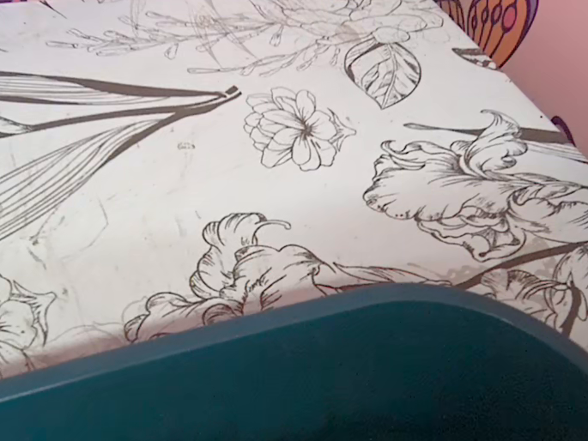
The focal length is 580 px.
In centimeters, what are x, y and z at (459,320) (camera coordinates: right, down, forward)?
(4.4, 2.6, 15.6)

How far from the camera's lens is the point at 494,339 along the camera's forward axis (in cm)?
15.6

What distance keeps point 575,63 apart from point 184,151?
0.818 feet

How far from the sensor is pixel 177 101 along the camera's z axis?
1.074 ft

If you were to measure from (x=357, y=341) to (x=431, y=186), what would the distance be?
0.160 metres

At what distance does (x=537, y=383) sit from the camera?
0.504 feet

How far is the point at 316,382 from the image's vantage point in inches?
6.26

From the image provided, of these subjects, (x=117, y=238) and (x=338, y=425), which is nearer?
(x=338, y=425)

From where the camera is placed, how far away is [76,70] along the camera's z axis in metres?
0.338

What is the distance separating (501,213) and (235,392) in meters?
0.189

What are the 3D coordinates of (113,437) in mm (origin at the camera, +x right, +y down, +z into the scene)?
(-46, 52, 141)

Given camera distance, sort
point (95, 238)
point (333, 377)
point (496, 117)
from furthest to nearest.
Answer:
point (496, 117), point (95, 238), point (333, 377)

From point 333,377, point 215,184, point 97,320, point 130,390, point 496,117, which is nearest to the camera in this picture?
point 130,390

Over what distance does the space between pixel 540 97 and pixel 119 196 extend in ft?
0.956

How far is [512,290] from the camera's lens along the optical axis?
10.17 inches

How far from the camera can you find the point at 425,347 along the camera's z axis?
16.2 cm

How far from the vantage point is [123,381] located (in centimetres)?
13.2

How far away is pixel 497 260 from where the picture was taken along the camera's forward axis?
10.60 inches

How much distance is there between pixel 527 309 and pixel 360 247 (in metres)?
0.074

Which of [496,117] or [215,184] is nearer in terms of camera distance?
[215,184]

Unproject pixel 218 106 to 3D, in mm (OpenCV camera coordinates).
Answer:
(-44, -58, 328)

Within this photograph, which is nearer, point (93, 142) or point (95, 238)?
point (95, 238)

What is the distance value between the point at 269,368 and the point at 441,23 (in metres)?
0.337
